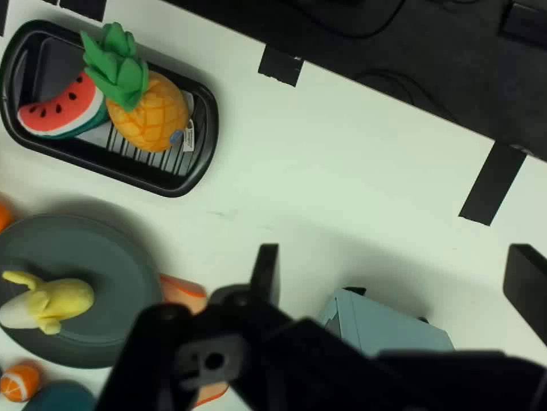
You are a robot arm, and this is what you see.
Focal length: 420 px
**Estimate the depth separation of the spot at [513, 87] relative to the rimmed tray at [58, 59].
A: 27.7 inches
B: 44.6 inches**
A

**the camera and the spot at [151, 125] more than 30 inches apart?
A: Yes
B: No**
B

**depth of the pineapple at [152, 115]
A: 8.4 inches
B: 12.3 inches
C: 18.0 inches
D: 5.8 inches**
C

